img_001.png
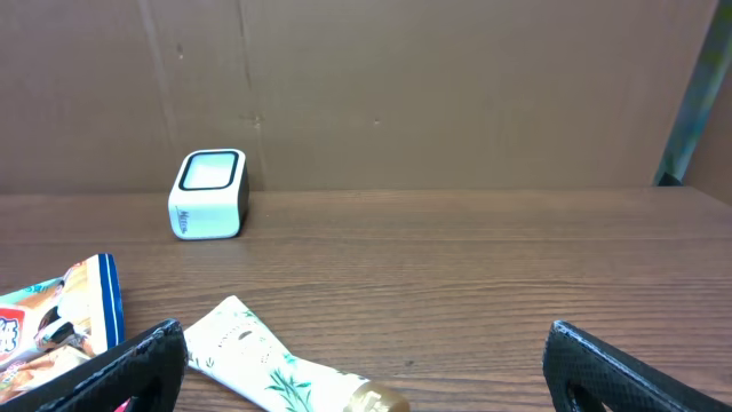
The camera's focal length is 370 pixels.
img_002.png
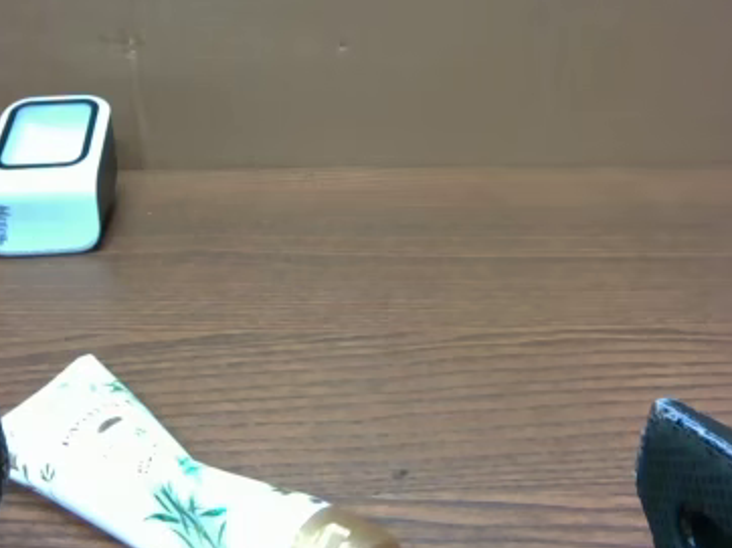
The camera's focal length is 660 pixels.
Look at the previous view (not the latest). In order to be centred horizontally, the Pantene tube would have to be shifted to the right.
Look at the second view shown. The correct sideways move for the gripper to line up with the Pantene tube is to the left.
